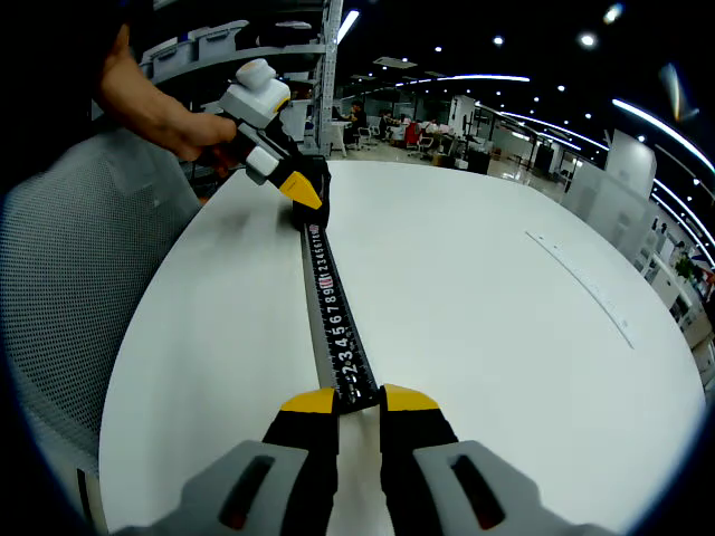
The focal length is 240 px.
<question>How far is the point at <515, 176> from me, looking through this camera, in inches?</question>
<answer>155.8 in</answer>
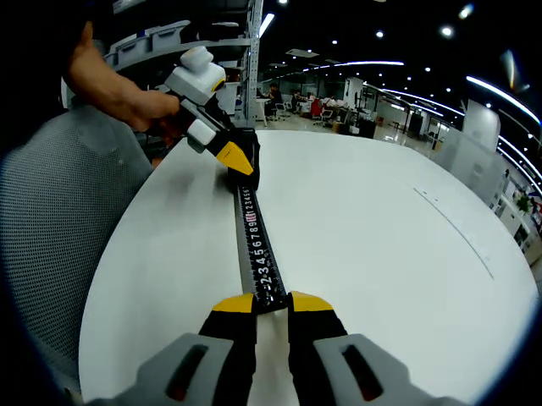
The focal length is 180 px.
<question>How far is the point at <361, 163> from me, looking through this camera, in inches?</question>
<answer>16.1 in</answer>
